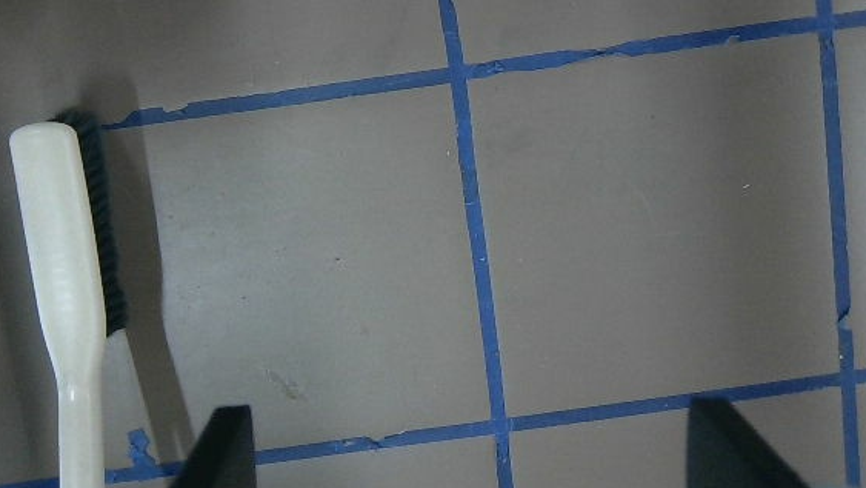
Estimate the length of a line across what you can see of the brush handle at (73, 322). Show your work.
True span ≈ 3.6 cm
Edge pixels: (42, 327), (105, 319)
Span in the image = sqrt((105 - 42)^2 + (327 - 319)^2) = 64 px
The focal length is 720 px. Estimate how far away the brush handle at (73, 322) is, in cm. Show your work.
Depth = focal length * true span / span in the image = 720 * 3.6 / 64 = 40.5 cm
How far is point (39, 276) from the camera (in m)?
0.419
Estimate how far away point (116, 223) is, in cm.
46.8
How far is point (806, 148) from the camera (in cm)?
46.5
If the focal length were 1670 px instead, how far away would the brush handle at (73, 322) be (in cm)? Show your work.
Depth = focal length * true span / span in the image = 1670 * 3.6 / 64 = 93.9 cm
